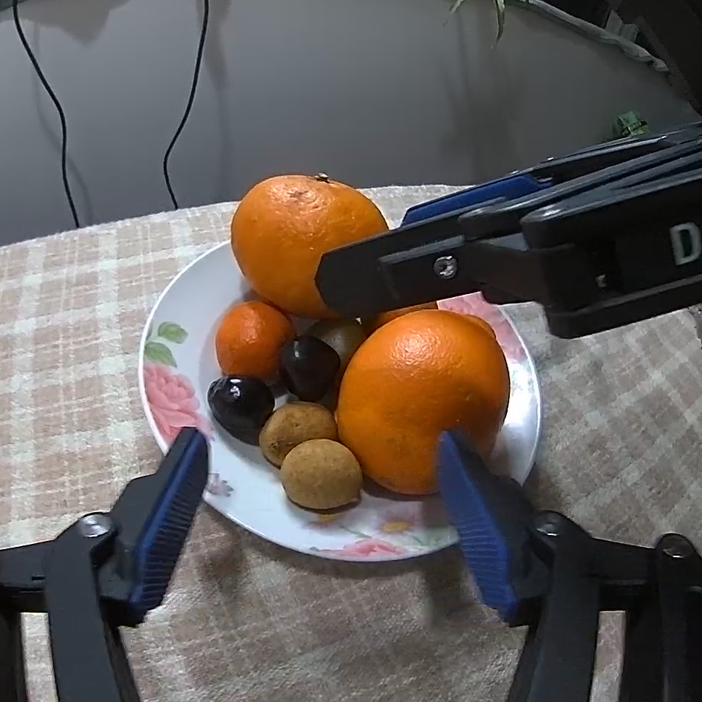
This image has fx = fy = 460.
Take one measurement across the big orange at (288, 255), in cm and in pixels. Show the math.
Real size: about 5.8 cm
Edge pixels: (263, 298), (334, 181)
Size in the image = sqrt((334 - 263)^2 + (298 - 181)^2) = 137 px
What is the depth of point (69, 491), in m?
0.16
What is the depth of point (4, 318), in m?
0.21
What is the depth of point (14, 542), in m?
0.13
